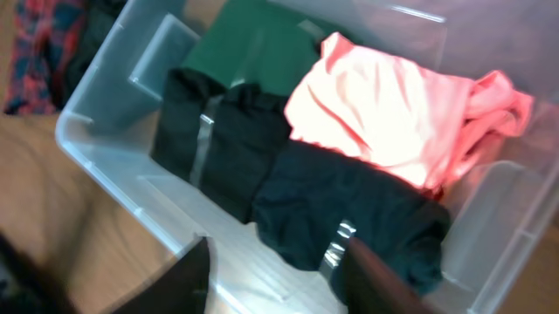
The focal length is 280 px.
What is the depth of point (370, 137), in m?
0.259
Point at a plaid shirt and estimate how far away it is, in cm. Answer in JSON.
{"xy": [49, 18], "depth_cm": 50.6}
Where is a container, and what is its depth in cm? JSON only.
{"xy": [466, 38], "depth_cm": 21.2}
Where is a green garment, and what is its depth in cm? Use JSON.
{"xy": [257, 48], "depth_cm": 29.9}
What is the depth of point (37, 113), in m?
0.530
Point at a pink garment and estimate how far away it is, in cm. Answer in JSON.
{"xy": [412, 119], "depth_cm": 24.7}
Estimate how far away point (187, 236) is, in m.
0.243
